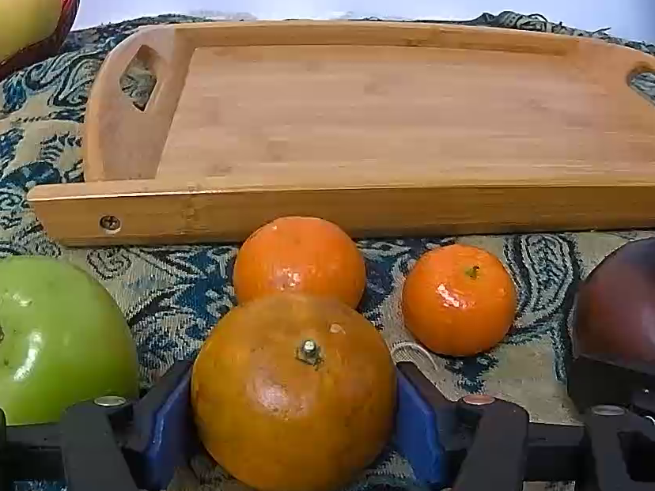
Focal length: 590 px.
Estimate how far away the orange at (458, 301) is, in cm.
18.6
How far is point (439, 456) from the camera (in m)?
0.100
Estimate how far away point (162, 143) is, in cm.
27.9
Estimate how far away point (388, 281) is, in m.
0.211
